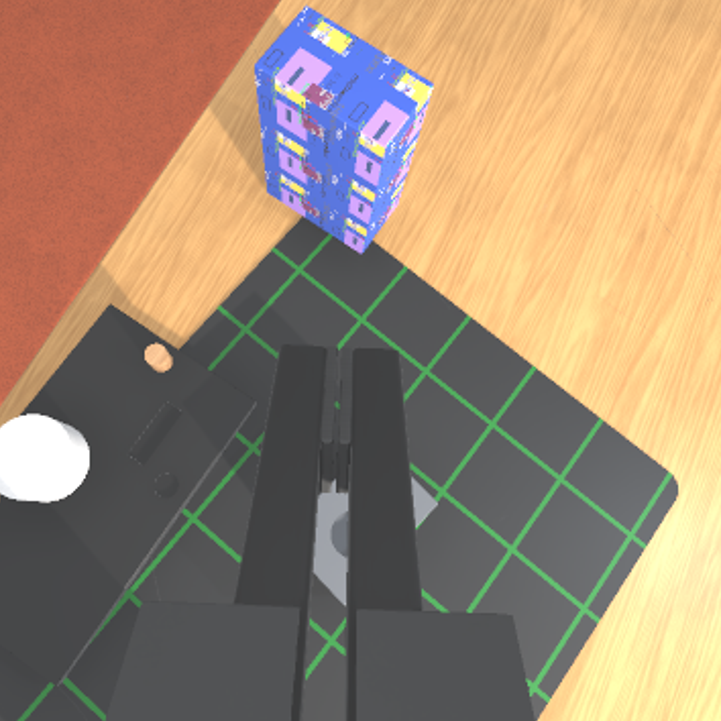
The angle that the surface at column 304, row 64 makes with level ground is 0 degrees.
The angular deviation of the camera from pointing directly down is 13 degrees.
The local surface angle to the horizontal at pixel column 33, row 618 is 0 degrees.
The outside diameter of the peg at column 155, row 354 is 0.6 inches.
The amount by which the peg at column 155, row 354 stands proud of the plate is 0.9 inches.
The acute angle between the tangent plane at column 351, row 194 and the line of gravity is 0 degrees.
